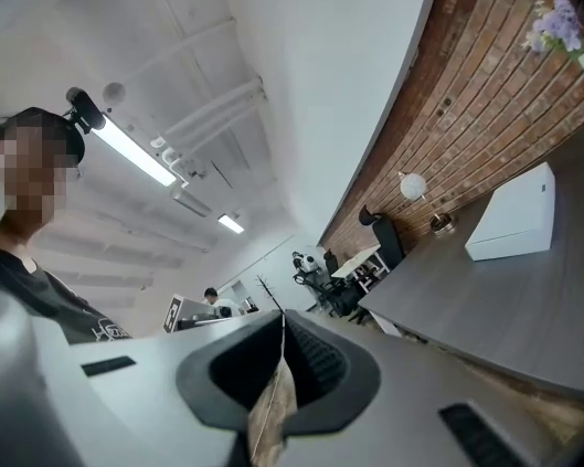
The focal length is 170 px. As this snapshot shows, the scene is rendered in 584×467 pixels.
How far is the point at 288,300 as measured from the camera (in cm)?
468.3

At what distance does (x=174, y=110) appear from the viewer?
1.42 metres

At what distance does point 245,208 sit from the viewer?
4.20m

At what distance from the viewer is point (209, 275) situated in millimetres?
4999

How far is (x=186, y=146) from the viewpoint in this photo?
1494mm

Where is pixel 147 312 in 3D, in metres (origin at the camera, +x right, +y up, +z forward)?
(-4.008, -2.264, 3.477)

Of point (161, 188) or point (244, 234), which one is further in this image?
point (244, 234)

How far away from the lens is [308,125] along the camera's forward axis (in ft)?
4.59

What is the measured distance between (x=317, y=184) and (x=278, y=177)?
1752 mm

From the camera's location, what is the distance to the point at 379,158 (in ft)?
3.77

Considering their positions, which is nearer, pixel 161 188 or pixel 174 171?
pixel 174 171

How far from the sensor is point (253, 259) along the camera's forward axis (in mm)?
5071

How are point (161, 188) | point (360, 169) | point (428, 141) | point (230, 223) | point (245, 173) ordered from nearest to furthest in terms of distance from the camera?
point (428, 141), point (360, 169), point (161, 188), point (245, 173), point (230, 223)

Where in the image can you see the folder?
[516,215]

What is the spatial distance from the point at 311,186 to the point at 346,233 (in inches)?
39.70

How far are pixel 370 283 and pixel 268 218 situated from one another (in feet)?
13.30

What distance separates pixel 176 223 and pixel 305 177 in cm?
299.8

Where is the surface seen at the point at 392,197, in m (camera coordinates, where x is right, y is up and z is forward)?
(0.856, 0.306, 1.291)
